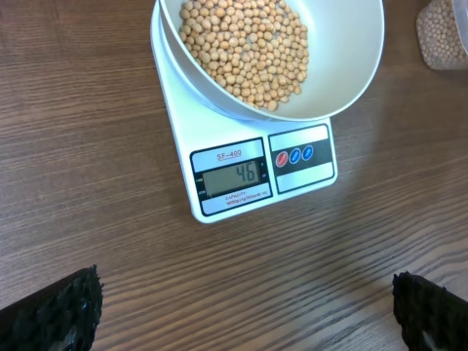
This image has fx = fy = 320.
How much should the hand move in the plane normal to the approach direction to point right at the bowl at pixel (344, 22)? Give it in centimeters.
Right: 7.4 centimeters / up: 7.1 centimeters.
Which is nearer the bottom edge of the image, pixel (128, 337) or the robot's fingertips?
Pixel (128, 337).
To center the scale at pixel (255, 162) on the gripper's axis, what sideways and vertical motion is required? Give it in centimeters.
Right: 0.1 centimeters / down: 3.9 centimeters.
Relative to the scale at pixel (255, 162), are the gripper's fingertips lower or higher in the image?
Lower.
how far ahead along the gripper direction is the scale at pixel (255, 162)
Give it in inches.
Around 7.2 inches.
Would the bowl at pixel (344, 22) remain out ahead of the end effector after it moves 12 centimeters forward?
Yes.
